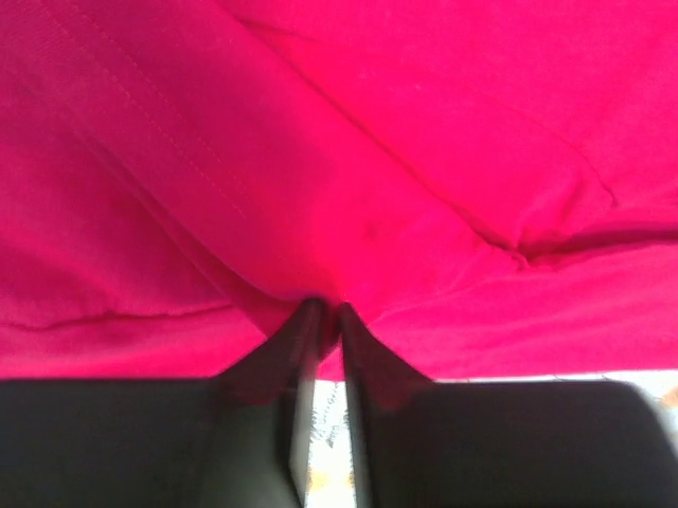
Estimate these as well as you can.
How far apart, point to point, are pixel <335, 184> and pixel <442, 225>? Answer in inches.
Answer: Roughly 1.8 in.
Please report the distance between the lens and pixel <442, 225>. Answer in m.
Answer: Roughly 0.156 m.
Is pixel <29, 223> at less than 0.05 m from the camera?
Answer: No.
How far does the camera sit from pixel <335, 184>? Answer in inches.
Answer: Roughly 5.4 in.
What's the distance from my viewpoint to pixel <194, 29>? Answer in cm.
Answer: Roughly 10.6 cm.
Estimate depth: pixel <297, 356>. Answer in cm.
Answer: Roughly 9.2 cm.
